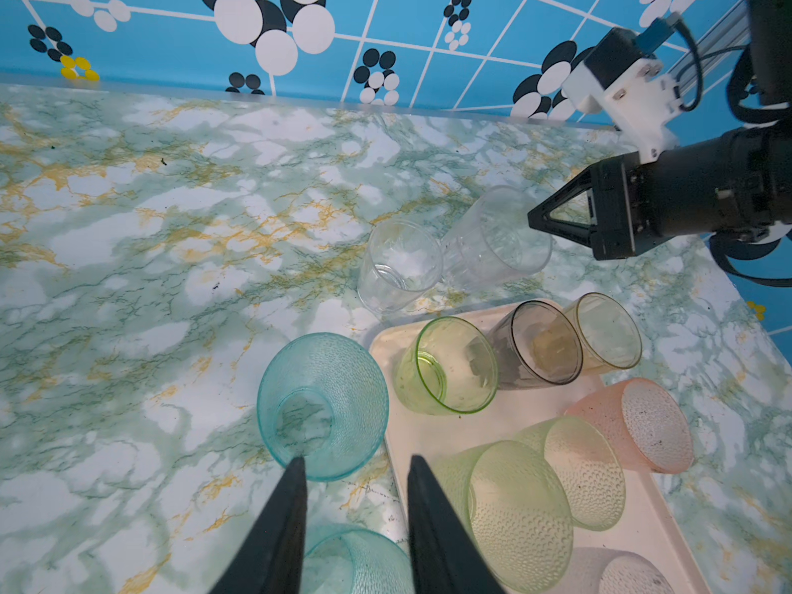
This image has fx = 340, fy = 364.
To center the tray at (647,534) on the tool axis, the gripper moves 28.6 centimetres right and 26.9 centimetres down.
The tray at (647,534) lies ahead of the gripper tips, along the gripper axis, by 12.4 centimetres.
